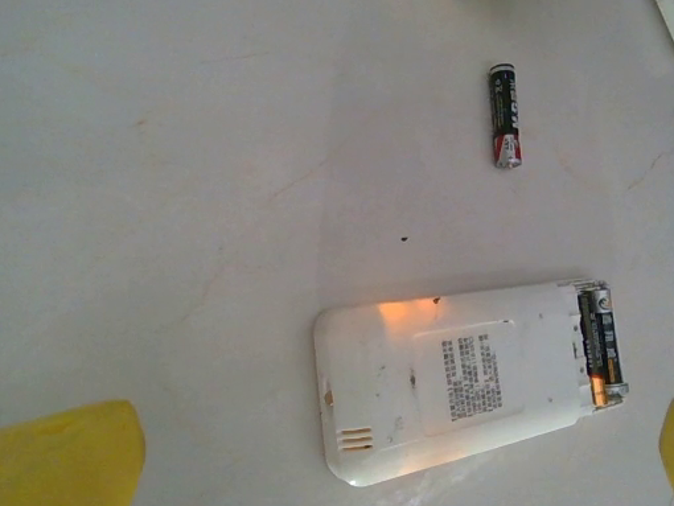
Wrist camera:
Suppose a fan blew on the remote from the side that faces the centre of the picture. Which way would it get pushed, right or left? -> Right.
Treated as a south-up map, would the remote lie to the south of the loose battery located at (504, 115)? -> No.
